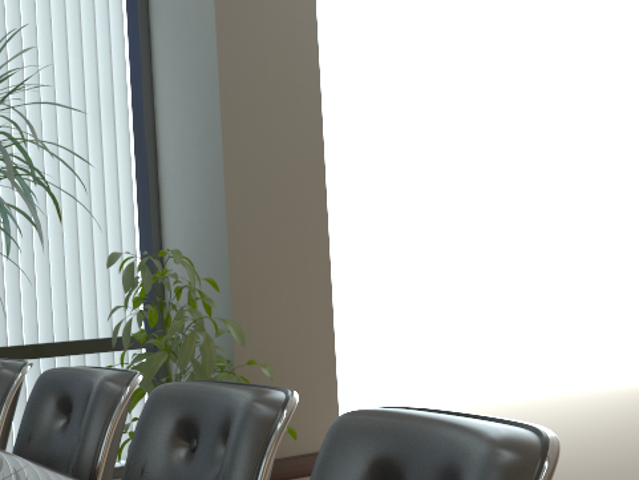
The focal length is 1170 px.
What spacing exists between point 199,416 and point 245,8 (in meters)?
3.90

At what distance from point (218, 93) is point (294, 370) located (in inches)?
58.8

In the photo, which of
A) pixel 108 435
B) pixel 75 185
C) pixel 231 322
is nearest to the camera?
pixel 108 435

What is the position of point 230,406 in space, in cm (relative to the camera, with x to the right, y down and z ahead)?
(-19, 35, 253)

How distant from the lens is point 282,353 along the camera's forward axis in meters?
6.23

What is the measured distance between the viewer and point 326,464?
202cm

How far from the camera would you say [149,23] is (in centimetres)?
687

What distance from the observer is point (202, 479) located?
8.43ft

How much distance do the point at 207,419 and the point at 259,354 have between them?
11.6 ft

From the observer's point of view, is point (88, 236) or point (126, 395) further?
point (88, 236)

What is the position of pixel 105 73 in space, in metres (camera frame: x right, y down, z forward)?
(-1.19, -0.94, 6.84)

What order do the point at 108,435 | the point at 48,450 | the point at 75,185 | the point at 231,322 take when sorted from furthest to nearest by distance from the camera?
the point at 75,185
the point at 231,322
the point at 48,450
the point at 108,435

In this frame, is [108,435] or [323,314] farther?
[323,314]

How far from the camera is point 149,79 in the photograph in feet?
22.5

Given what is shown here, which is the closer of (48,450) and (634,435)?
(48,450)

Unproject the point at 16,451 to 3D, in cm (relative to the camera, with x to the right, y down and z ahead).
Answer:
(-86, 61, 350)

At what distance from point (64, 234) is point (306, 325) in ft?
4.81

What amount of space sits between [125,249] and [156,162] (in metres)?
0.52

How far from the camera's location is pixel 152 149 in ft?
22.4

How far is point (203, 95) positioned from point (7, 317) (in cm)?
161

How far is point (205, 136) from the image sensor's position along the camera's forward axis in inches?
248

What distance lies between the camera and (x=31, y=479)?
222 centimetres

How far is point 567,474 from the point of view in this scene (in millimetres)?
5763
